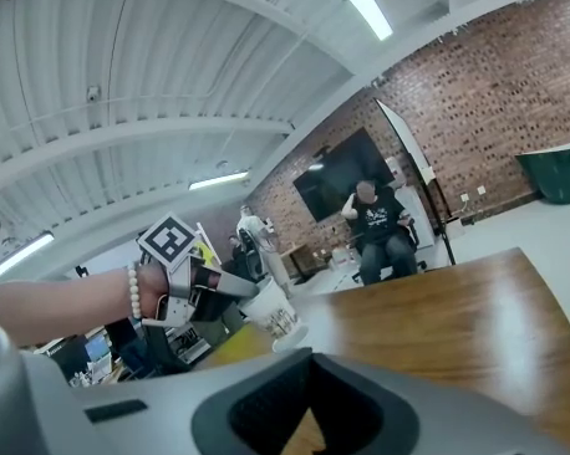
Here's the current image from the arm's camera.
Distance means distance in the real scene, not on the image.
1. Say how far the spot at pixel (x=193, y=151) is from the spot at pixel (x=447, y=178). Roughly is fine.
Around 12ft
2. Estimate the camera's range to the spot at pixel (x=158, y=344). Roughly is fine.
Around 4ft
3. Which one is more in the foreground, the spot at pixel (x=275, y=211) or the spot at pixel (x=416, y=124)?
The spot at pixel (x=416, y=124)
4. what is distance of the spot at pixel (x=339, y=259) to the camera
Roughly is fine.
Around 10ft
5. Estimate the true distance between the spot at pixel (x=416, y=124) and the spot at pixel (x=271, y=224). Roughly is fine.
Around 12ft
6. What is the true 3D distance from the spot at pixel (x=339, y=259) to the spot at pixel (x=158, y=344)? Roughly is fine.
Around 9ft
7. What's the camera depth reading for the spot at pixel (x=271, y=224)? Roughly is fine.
Around 15ft
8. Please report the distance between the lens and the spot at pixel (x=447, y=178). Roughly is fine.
Around 7ft
